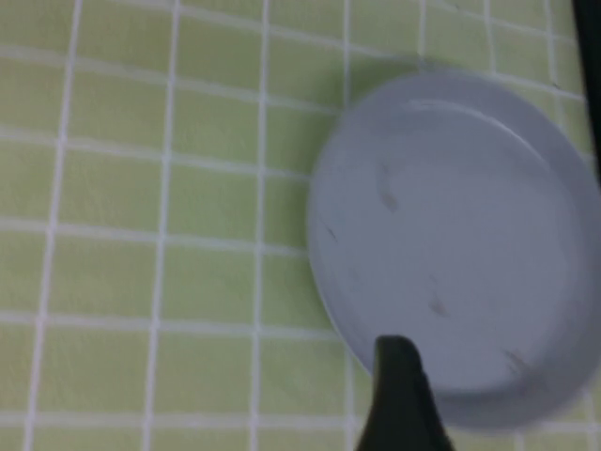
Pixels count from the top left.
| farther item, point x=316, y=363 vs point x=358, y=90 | Point x=358, y=90. |
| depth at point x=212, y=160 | 31.7 centimetres. |
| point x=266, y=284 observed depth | 30.4 centimetres. |
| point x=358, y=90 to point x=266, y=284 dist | 13.9 centimetres. |
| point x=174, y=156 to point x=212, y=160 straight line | 2.1 centimetres. |
